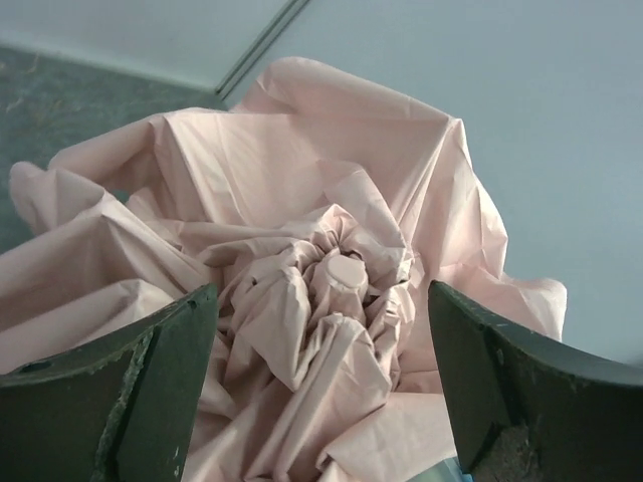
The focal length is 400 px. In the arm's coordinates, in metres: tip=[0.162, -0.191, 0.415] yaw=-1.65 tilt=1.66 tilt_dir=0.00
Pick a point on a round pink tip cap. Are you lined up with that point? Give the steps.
Round pink tip cap: at (347, 271)
Spot straight below the gripper: below the picture
Offset right in the picture ≈ 0.046 m
Offset up in the picture ≈ 0.061 m
Picture right, in the arm's axes = (cos(yaw), sin(yaw)) = (cos(-1.65), sin(-1.65)) = (-0.079, -0.997)
Picture up, in the arm's axes = (-sin(yaw), cos(yaw)) = (0.997, -0.079)
Move = offset right * picture right + offset up * picture up = 0.046 * (-0.079, -0.997) + 0.061 * (0.997, -0.079) = (0.057, -0.051) m
New position = tip + move = (0.162, -0.191) + (0.057, -0.051) = (0.219, -0.242) m
Length of the move = sqrt(0.057^2 + (-0.051)^2) = 0.076 m
Lined up (within 0.02 m)? 0.076 >= 0.02, so no
